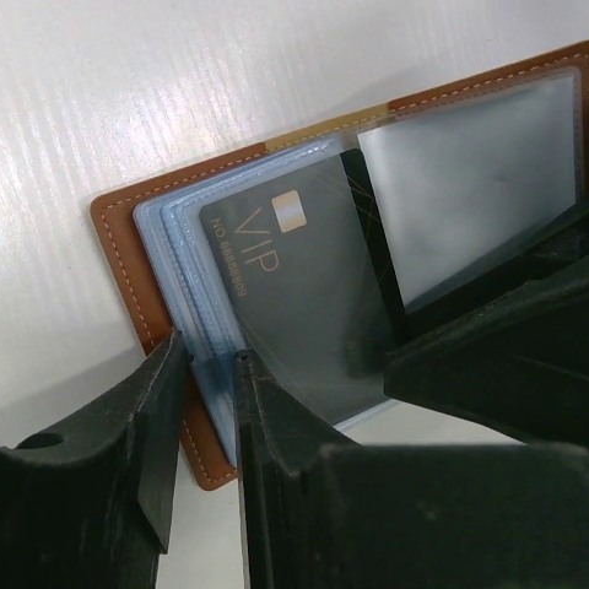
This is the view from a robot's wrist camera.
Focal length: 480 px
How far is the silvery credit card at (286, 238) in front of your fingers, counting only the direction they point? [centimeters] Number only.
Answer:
2.7
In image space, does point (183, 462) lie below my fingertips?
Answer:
yes
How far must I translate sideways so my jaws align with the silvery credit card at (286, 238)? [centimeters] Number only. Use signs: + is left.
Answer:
-2.3
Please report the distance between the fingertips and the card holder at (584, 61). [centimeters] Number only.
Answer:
15.1
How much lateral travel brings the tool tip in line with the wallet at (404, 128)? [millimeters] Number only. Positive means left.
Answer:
-60
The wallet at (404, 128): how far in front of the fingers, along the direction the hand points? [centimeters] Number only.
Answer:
5.5
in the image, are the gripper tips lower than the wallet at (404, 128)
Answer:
yes
